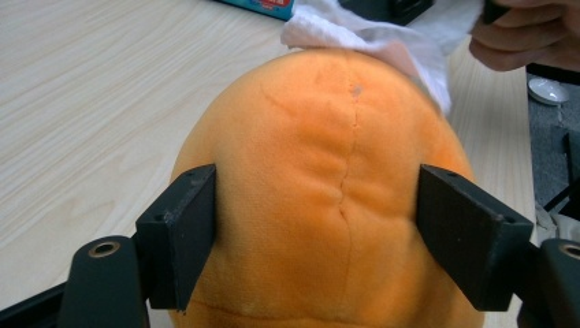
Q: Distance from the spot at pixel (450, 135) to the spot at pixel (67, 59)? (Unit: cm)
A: about 31.0 cm
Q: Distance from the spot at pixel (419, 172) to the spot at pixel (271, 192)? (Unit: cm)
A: about 4.7 cm
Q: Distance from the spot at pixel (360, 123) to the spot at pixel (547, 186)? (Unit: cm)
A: about 127.3 cm
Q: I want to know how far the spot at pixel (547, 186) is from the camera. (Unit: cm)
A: about 101.5 cm
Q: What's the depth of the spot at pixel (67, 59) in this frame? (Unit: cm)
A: about 26.2 cm
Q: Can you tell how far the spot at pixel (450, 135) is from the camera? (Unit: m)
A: about 0.102 m
